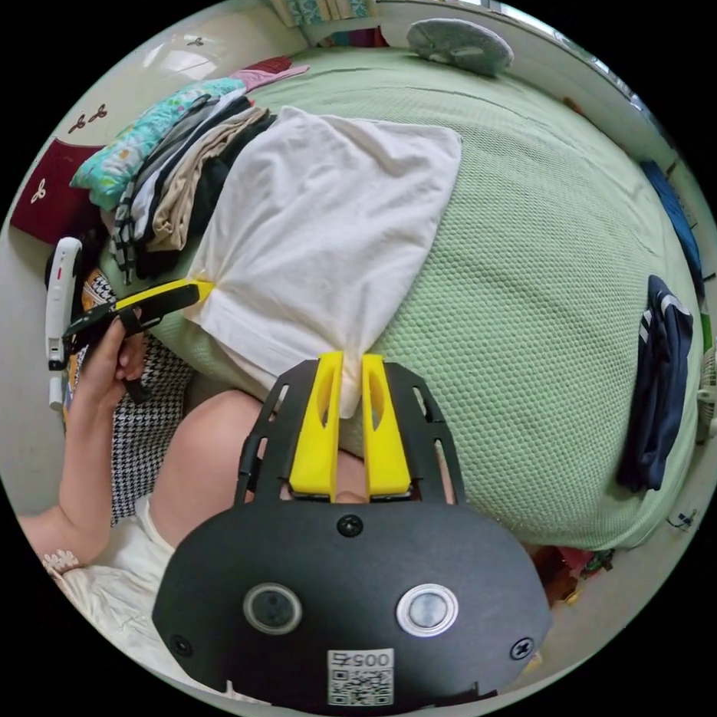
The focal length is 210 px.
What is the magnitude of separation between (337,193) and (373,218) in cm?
5.8

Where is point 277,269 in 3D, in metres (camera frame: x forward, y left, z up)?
(0.188, 0.078, 0.086)

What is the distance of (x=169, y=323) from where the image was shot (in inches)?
10.14

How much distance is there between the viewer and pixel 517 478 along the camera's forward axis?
0.494 ft

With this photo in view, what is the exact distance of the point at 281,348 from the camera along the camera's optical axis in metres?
0.190

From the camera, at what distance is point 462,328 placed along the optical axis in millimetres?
170

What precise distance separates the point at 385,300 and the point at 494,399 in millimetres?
127

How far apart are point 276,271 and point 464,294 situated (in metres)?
0.175

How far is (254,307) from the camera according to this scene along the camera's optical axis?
200 mm

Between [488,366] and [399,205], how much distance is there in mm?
174

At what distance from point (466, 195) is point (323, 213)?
158 mm

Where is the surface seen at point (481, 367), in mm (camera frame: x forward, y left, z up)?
(164, -105, -7)

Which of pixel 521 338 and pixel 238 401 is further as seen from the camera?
pixel 238 401

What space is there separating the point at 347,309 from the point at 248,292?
0.356 ft

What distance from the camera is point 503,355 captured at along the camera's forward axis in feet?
0.526

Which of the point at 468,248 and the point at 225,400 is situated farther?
the point at 225,400

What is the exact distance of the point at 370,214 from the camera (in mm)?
182

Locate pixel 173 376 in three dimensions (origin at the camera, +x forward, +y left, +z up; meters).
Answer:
(0.588, 0.656, -0.060)

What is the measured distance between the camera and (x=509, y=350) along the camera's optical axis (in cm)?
15.9

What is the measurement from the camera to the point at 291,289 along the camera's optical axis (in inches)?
7.32
